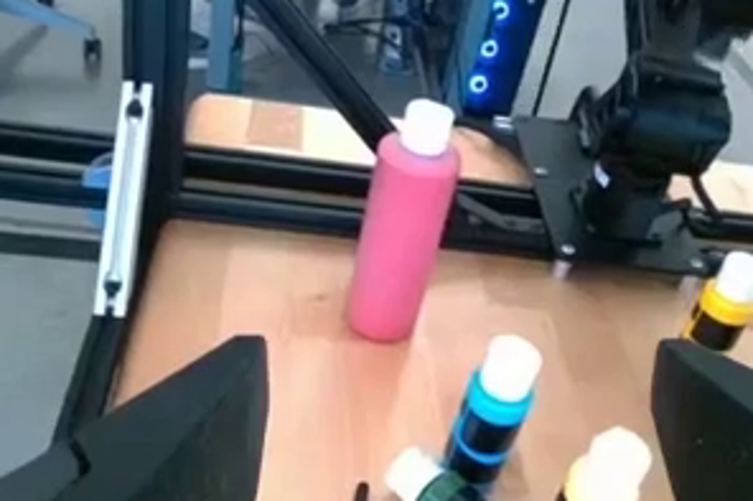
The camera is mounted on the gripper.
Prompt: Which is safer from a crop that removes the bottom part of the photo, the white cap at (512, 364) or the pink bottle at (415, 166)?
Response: the pink bottle

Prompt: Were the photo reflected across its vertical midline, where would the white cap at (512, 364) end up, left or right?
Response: left

